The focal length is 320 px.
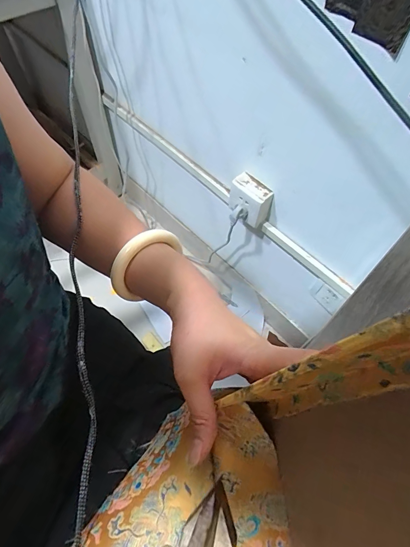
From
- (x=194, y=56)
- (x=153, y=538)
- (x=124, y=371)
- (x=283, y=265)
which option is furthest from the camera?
(x=283, y=265)

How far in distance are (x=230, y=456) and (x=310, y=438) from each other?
7.3 cm

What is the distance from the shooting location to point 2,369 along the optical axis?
8.66 inches

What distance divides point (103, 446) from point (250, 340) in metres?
0.203

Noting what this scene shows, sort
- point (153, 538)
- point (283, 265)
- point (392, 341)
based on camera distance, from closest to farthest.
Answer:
point (392, 341) → point (153, 538) → point (283, 265)

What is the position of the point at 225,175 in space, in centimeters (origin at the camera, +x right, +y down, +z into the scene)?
(4.7, -22.8, 74.4)

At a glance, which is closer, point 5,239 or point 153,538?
point 5,239

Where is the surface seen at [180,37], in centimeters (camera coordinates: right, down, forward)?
(-4.3, -41.5, 55.7)

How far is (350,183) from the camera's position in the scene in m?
0.531

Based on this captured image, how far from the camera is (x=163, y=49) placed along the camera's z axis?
61.3 centimetres

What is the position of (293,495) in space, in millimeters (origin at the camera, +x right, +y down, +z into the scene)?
(51, 127, 189)

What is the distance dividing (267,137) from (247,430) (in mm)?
506

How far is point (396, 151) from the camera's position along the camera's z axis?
403mm

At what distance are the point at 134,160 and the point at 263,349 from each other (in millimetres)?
886

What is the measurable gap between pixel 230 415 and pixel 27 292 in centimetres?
16.9

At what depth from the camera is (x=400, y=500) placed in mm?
130

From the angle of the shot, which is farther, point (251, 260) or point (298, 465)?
point (251, 260)

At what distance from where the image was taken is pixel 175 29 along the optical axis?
55.4cm

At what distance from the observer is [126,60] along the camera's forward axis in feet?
2.352

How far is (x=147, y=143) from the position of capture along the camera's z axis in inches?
34.87

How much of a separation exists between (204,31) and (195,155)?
0.890 ft

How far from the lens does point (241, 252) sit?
86.6cm
